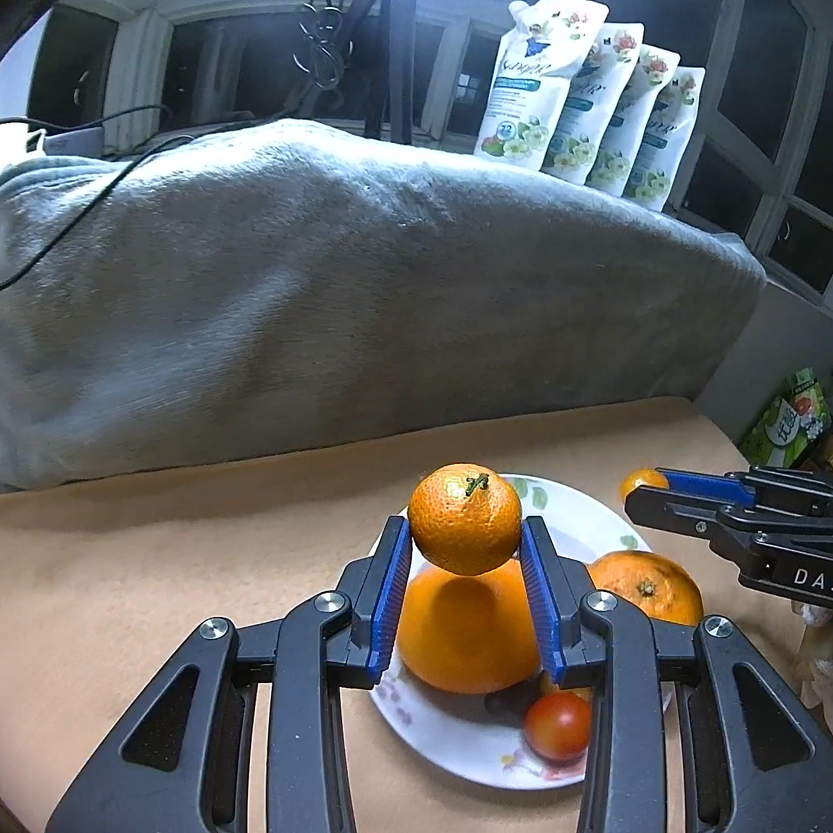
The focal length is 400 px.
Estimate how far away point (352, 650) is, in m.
0.068
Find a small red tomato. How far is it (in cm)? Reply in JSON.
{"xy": [558, 726], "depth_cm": 12.6}
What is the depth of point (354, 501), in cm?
23.1
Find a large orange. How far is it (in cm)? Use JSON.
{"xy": [470, 630], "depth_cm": 13.5}
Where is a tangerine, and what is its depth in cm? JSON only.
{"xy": [464, 519], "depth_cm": 10.9}
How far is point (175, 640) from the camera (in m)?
0.141
